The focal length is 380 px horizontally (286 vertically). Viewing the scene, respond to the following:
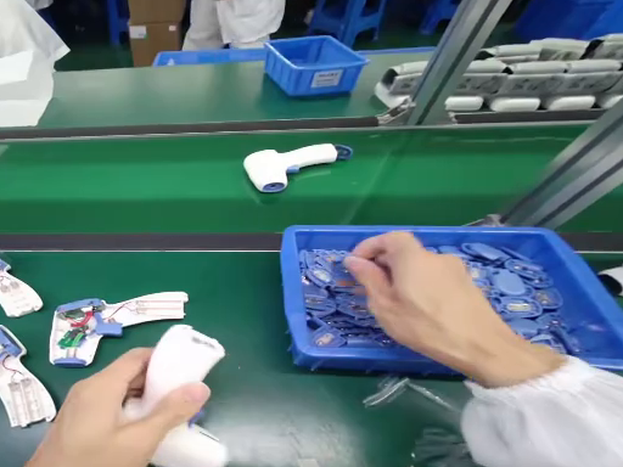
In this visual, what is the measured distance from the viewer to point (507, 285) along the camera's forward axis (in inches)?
16.51

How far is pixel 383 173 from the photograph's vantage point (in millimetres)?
842

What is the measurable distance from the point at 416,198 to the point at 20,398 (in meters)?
0.817

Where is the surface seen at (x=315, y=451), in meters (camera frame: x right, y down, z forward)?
(0.010, 0.234, 0.295)

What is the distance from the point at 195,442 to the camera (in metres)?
0.234

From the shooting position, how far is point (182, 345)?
213 millimetres

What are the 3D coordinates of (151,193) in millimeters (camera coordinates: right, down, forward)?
(-482, -180, 1154)

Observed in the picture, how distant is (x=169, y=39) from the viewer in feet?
8.380

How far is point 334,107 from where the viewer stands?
0.894 meters

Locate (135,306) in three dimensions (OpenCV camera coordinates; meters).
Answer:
(-0.172, 0.096, 0.352)

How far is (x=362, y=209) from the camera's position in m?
0.924

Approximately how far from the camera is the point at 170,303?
0.369m

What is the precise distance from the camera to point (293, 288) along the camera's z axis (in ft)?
1.137
